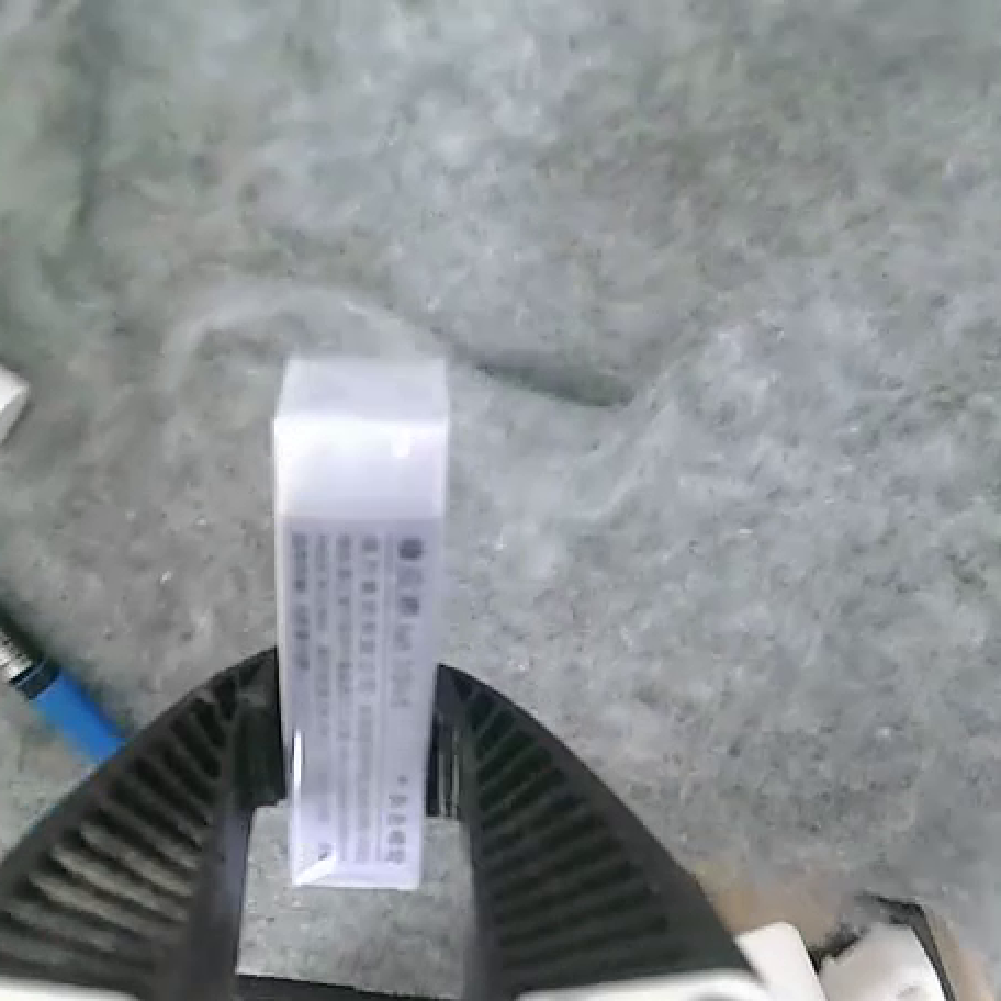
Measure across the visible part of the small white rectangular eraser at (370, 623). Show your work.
Physical span: about 1.8 cm
Opposite edges: (277, 623), (435, 623)
Span in the image = 435 - 277 = 158 px
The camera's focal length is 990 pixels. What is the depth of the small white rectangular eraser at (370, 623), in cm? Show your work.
Depth = focal length * physical span / span in the image = 990 * 1.8 / 158 = 11.3 cm
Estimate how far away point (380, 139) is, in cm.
18.8
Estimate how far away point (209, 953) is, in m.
0.089
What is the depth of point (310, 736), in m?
0.122
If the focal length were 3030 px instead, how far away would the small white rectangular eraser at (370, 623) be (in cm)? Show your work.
Depth = focal length * physical span / span in the image = 3030 * 1.8 / 158 = 34.5 cm
